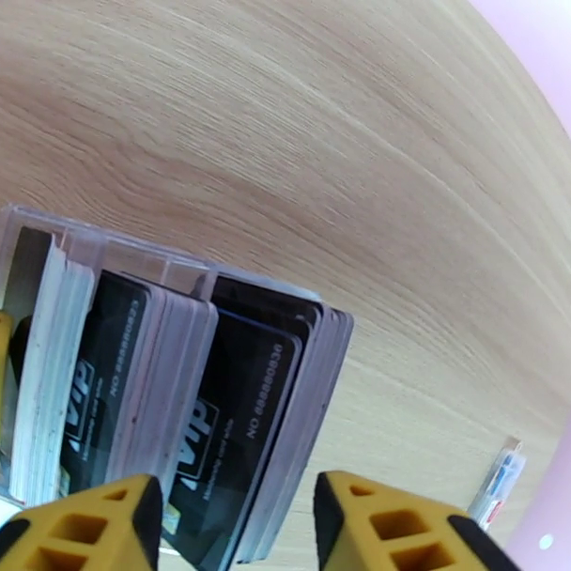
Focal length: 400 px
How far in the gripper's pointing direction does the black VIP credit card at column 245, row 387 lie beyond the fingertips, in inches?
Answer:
0.9 inches
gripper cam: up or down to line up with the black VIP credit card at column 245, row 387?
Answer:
Up
